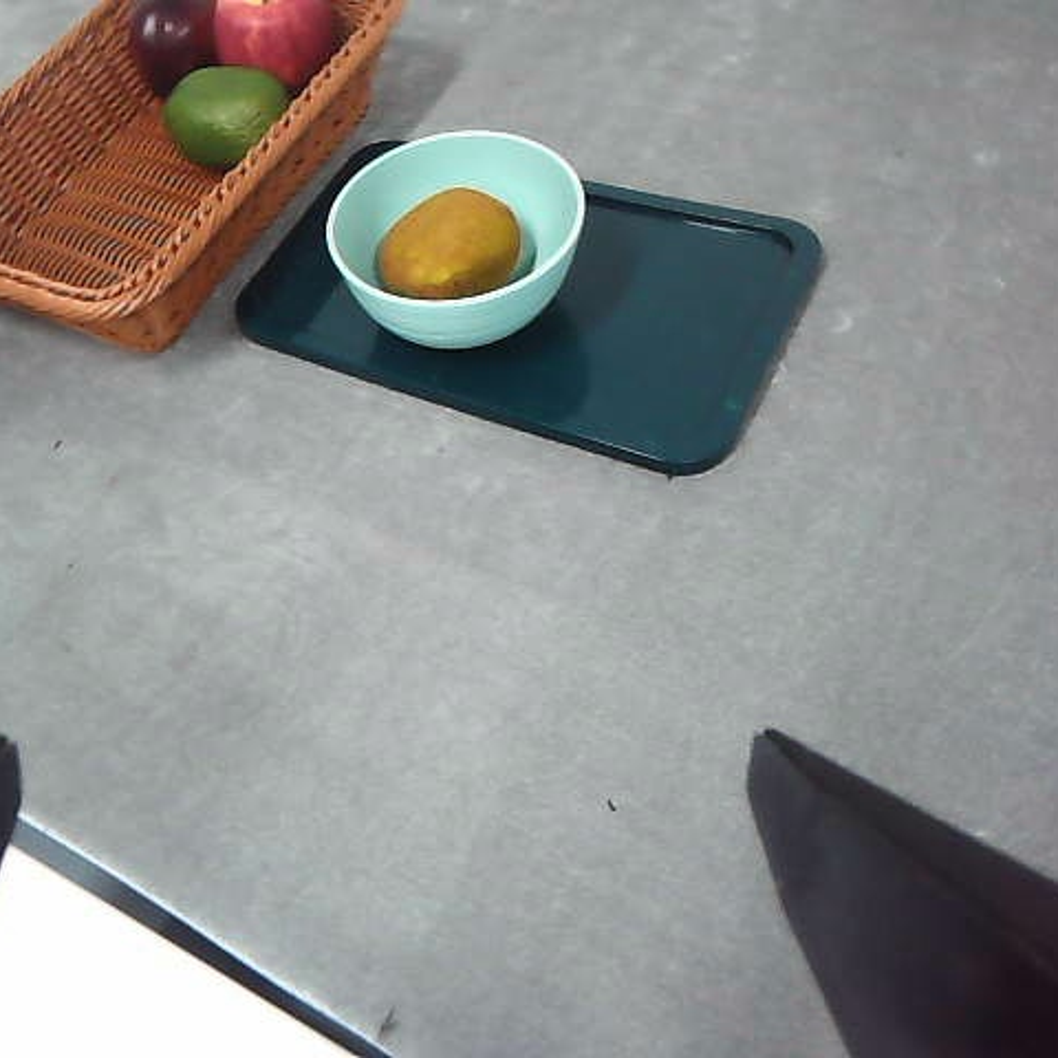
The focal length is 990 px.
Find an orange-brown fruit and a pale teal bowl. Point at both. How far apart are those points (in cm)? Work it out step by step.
Orange-brown fruit: at (450, 245), depth ≈ 46.3 cm
Pale teal bowl: at (497, 314), depth ≈ 44.5 cm
Gap across the image ≈ 4.1 cm
Depth gap = 46.3 − 44.5 = 1.8 cm
Straight-line distance = √(gap across the image² + depth gap²) = √(4.1² + 1.8²) = 4.5 cm
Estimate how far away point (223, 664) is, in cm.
41.9
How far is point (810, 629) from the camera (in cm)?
38.5
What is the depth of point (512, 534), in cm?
43.2
